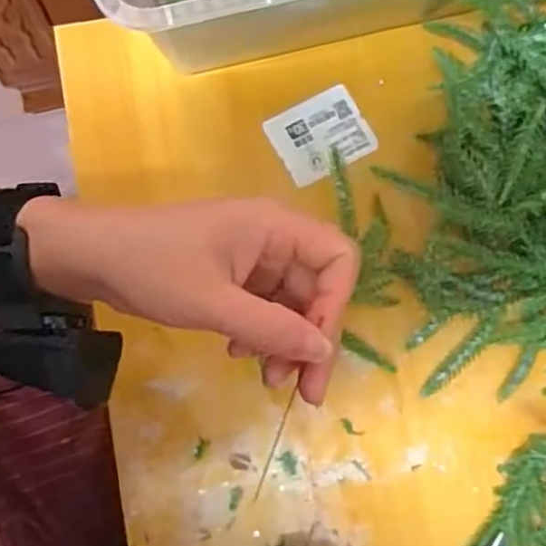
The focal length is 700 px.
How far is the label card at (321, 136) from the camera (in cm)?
43.6
